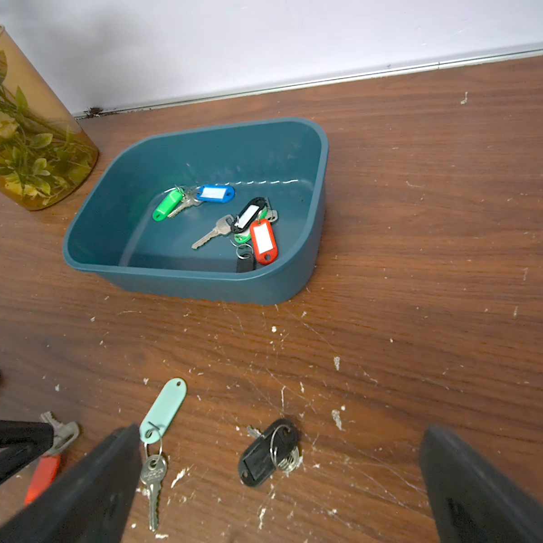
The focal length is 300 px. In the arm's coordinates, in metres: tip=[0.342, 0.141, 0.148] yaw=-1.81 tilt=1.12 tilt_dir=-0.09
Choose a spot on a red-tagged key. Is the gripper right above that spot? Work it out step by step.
Red-tagged key: at (262, 229)
Spot straight below the gripper: (327, 482)
Offset right in the image ≈ -0.041 m
Offset up in the image ≈ 0.201 m
Image right, in the arm's axes = (cos(yaw), sin(yaw)) = (cos(-1.81), sin(-1.81)) = (-0.237, -0.972)
Image up, in the arm's axes = (-sin(yaw), cos(yaw)) = (0.972, -0.237)
Move = offset right * image right + offset up * image up = -0.041 * (-0.237, -0.972) + 0.201 * (0.972, -0.237) = (0.205, -0.008) m
New position = tip + move = (0.342, 0.141) + (0.205, -0.008) = (0.547, 0.133) m
Distance to move = sqrt(0.205^2 + (-0.008)^2) = 0.205 m
Lined up (within 0.02 m)? 0.205 >= 0.02, so no
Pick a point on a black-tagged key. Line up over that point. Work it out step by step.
Black-tagged key: at (256, 468)
Spot straight below the gripper: (327, 482)
Offset right in the image ≈ -0.048 m
Offset up in the image ≈ 0.007 m
Image right, in the arm's axes = (cos(yaw), sin(yaw)) = (cos(-1.81), sin(-1.81)) = (-0.237, -0.972)
Image up, in the arm's axes = (-sin(yaw), cos(yaw)) = (0.972, -0.237)
Move = offset right * image right + offset up * image up = -0.048 * (-0.237, -0.972) + 0.007 * (0.972, -0.237) = (0.018, 0.045) m
New position = tip + move = (0.342, 0.141) + (0.018, 0.045) = (0.360, 0.186) m
Distance to move = sqrt(0.018^2 + 0.045^2) = 0.048 m
Already lined up (within 0.02 m)? 0.048 >= 0.02, so no
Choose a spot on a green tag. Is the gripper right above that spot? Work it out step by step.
Green tag: at (153, 426)
Spot straight below the gripper: (327, 482)
Offset right in the image ≈ -0.136 m
Offset up in the image ≈ 0.035 m
Image right, in the arm's axes = (cos(yaw), sin(yaw)) = (cos(-1.81), sin(-1.81)) = (-0.237, -0.972)
Image up, in the arm's axes = (-sin(yaw), cos(yaw)) = (0.972, -0.237)
Move = offset right * image right + offset up * image up = -0.136 * (-0.237, -0.972) + 0.035 * (0.972, -0.237) = (0.066, 0.124) m
New position = tip + move = (0.342, 0.141) + (0.066, 0.124) = (0.408, 0.265) m
Distance to move = sqrt(0.066^2 + 0.124^2) = 0.140 m
Lined up (within 0.02 m)? 0.140 >= 0.02, so no
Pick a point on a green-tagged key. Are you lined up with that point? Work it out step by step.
Green-tagged key: at (174, 197)
Spot straight below the gripper: (327, 482)
Offset right in the image ≈ -0.155 m
Offset up in the image ≈ 0.278 m
Image right, in the arm's axes = (cos(yaw), sin(yaw)) = (cos(-1.81), sin(-1.81)) = (-0.237, -0.972)
Image up, in the arm's axes = (-sin(yaw), cos(yaw)) = (0.972, -0.237)
Move = offset right * image right + offset up * image up = -0.155 * (-0.237, -0.972) + 0.278 * (0.972, -0.237) = (0.307, 0.085) m
New position = tip + move = (0.342, 0.141) + (0.307, 0.085) = (0.649, 0.226) m
Distance to move = sqrt(0.307^2 + 0.085^2) = 0.319 m
Lined up (within 0.02 m)? 0.319 >= 0.02, so no
